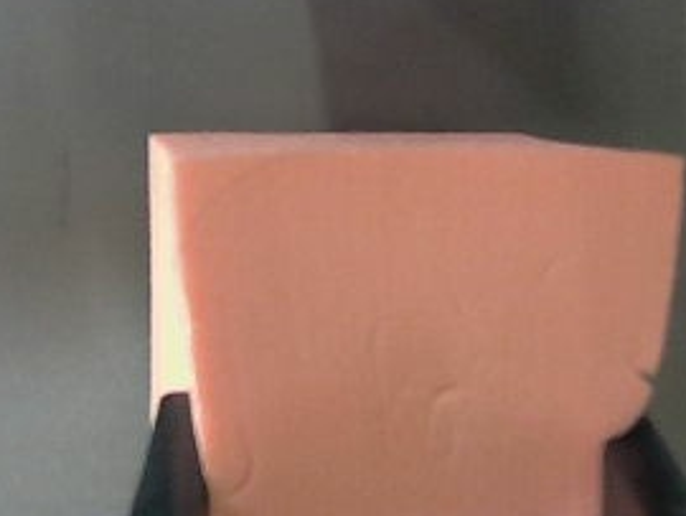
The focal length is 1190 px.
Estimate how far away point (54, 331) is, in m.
0.195
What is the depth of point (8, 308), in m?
0.194
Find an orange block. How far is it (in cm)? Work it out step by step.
Position in the image: (410, 329)
Edges: (196, 425), (626, 425)
Size in the image = 626 − 196 = 430 px
True size ≈ 5.0 cm
Distance from the camera = focal length × true size ÷ size in the image = 1190 × 5.0 ÷ 430 = 13.8 cm
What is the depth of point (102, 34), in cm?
19.0
